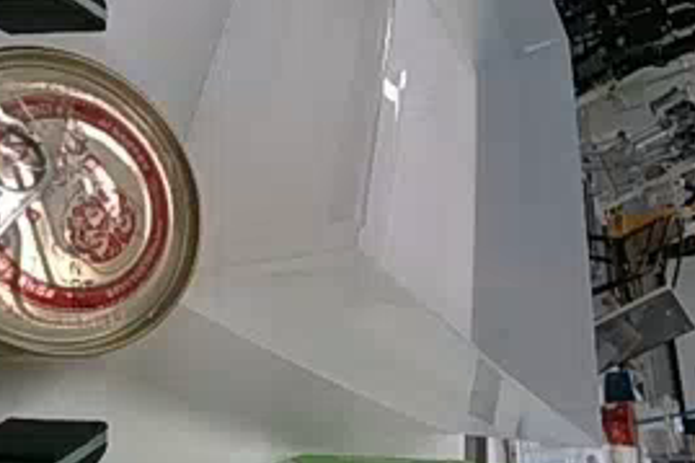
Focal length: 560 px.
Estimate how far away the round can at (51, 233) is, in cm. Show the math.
True size ≈ 7.6 cm
Opposite edges: (51, 50), (51, 358)
Apparent size = 358 - 50 = 308 px
Distance from the camera = focal length · true size / apparent size = 560 · 7.6 / 308 = 13.8 cm
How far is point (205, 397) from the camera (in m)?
0.201
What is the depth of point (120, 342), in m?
0.144
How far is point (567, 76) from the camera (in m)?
0.464
